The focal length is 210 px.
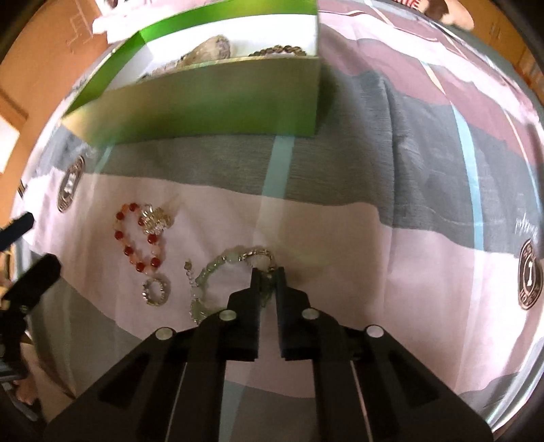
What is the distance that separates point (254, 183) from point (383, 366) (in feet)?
0.430

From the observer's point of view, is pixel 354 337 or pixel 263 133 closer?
pixel 354 337

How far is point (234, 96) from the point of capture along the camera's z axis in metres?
0.116

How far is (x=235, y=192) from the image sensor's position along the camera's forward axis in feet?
0.477

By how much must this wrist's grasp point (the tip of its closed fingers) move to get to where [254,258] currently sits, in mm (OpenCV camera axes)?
(-10, -13, 2)

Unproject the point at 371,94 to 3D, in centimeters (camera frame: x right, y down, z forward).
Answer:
(9.6, -11.9, 15.1)

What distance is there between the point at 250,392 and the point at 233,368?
2.2 centimetres

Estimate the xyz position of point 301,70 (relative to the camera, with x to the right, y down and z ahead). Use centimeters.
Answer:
(1.8, -8.2, 9.1)

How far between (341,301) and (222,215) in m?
0.096

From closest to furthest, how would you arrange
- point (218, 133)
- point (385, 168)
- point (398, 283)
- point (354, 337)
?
1. point (354, 337)
2. point (398, 283)
3. point (385, 168)
4. point (218, 133)

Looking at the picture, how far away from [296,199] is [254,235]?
3.7 centimetres

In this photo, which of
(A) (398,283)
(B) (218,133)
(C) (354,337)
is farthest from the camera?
(B) (218,133)

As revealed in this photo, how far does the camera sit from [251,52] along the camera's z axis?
0.196 meters

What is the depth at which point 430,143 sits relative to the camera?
136 millimetres

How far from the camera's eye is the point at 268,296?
0.406 feet

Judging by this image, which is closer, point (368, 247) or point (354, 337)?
point (354, 337)

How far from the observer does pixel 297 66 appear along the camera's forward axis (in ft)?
0.291

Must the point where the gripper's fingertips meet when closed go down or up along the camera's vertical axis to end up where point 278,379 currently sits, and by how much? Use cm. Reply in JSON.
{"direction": "down", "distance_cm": 6.5}

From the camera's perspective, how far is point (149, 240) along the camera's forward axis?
0.142 m

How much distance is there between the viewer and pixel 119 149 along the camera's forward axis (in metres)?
0.181

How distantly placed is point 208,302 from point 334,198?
108 mm

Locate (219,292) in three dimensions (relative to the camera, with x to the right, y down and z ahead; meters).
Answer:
(-0.032, 0.046, 0.128)

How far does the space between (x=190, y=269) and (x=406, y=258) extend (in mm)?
146

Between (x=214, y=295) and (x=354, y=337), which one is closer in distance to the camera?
(x=354, y=337)

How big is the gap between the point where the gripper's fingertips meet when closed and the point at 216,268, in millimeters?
36

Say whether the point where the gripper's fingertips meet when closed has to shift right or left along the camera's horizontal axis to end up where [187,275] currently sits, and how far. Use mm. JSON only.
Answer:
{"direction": "left", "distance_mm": 57}

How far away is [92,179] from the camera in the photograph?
17.7cm
